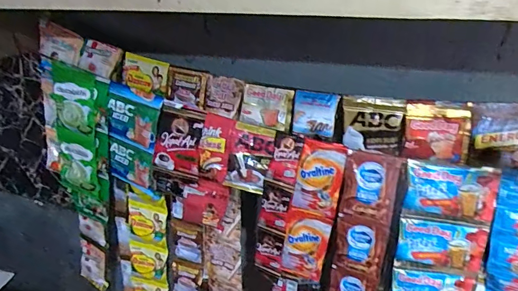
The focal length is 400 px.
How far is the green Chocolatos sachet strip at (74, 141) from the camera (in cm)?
74.7
